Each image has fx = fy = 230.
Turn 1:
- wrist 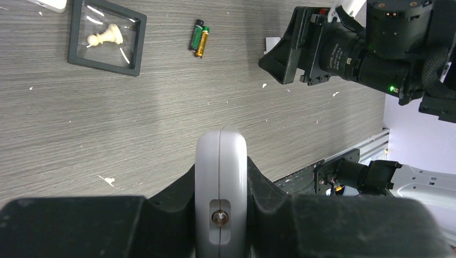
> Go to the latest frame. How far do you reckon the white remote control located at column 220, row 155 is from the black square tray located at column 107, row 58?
24.2 cm.
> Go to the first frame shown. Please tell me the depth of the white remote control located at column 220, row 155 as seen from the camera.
7.2 cm.
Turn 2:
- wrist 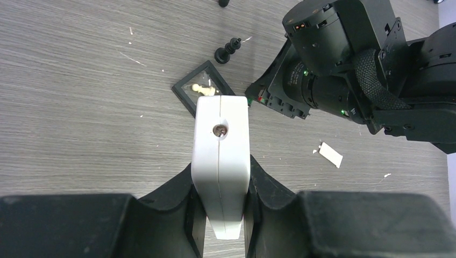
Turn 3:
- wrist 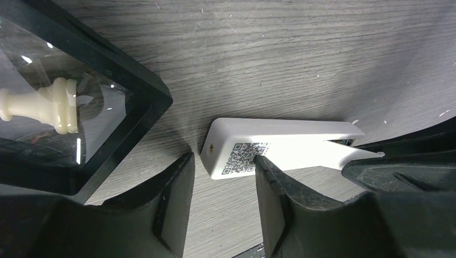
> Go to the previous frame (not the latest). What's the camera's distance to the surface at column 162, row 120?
32.6 cm.
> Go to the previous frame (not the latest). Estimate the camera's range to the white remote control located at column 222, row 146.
8.4 cm.
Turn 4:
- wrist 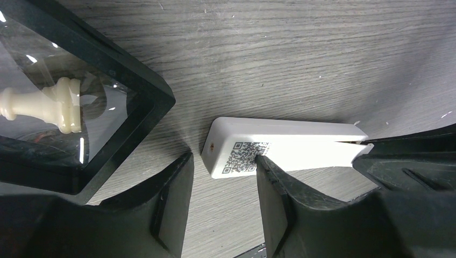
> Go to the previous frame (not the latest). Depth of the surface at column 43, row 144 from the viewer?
9.9 cm.
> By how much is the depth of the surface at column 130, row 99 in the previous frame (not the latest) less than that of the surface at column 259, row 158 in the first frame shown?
32.8 cm.
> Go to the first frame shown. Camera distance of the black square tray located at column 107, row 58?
25.6 cm.
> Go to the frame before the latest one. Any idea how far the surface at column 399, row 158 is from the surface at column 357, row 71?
7.2 cm.
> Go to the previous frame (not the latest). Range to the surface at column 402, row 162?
16.5 cm.
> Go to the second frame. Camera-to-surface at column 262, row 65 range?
41.0 cm.
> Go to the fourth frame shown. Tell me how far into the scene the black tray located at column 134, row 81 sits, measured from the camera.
8.4 cm.
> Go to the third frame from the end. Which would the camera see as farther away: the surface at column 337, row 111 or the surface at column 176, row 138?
The surface at column 176, row 138.
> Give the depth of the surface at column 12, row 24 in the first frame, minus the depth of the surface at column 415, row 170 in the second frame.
-37.6 cm.
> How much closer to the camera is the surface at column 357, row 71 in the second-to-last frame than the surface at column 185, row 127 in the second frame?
16.1 cm.
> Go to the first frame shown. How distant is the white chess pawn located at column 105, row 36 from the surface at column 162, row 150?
15.2 cm.
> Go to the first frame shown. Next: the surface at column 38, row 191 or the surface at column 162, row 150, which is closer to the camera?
The surface at column 38, row 191.
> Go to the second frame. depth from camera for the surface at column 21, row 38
26.6 cm.
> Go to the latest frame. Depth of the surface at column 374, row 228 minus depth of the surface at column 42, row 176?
-6.1 cm.
